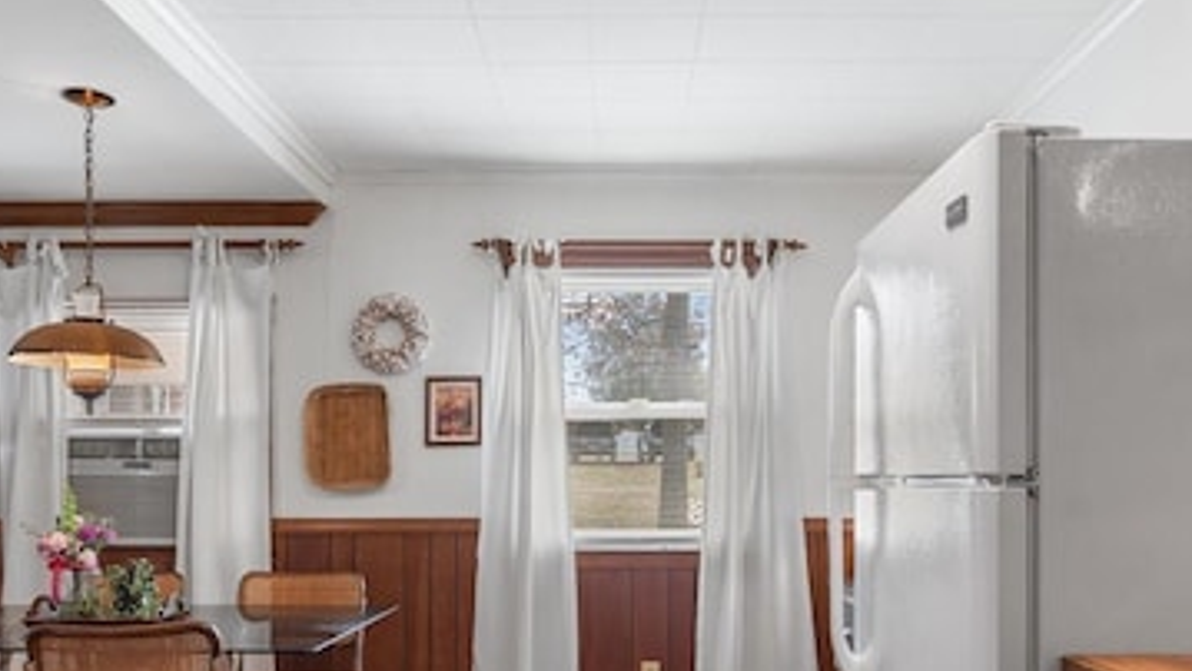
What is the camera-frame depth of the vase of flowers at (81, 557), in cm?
329.3
